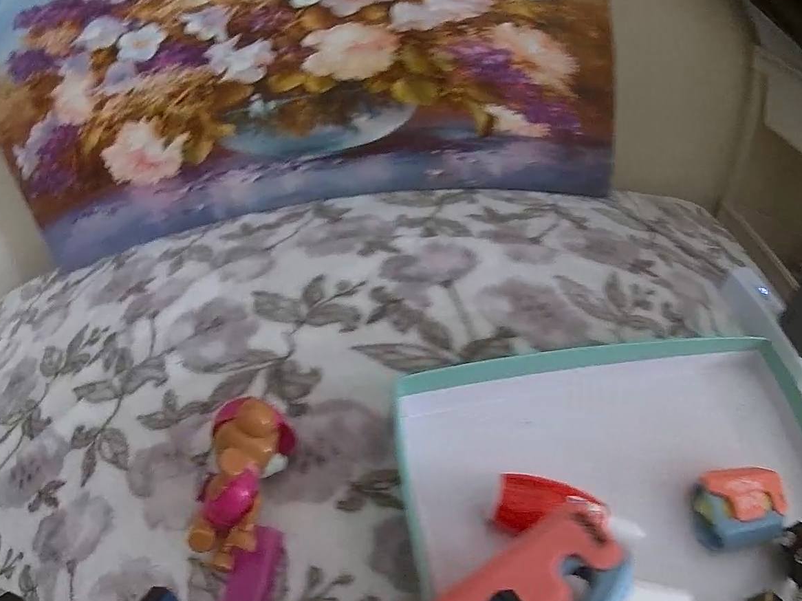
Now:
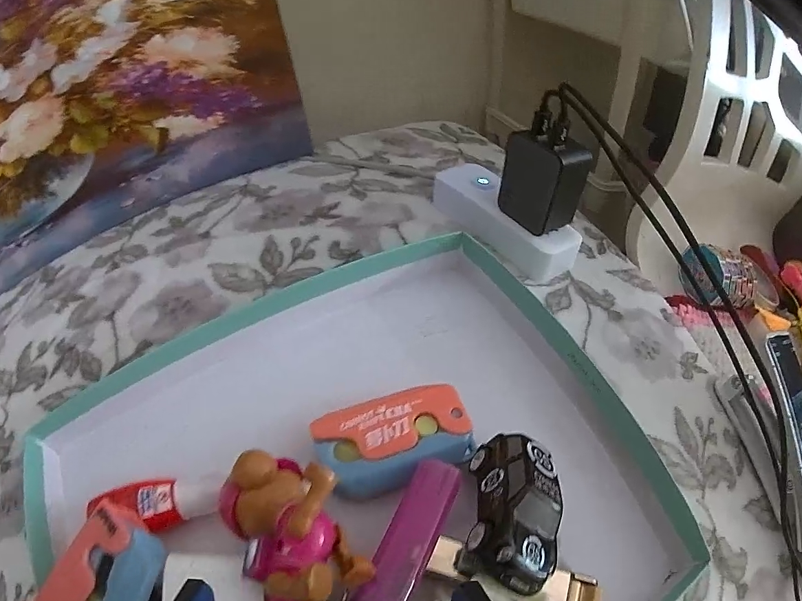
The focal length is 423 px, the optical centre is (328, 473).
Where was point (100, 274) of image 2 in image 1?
[411, 233]
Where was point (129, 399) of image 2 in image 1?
[515, 388]
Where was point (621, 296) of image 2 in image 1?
out of view
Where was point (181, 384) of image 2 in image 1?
[564, 391]
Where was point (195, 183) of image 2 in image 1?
[503, 182]
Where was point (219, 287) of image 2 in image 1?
[571, 303]
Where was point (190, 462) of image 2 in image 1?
[585, 477]
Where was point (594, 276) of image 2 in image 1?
out of view
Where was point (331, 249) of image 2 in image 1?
[663, 307]
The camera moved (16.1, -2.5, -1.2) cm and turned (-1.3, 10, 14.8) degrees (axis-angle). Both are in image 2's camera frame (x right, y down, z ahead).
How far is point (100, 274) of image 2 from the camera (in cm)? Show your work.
Same point in image 1: (411, 233)
Lens distortion: too large to triangulate
Depth: about 29.7 cm
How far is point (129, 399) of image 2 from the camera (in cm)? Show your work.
Same point in image 1: (515, 388)
Lens distortion: too large to triangulate
Depth: about 22.4 cm
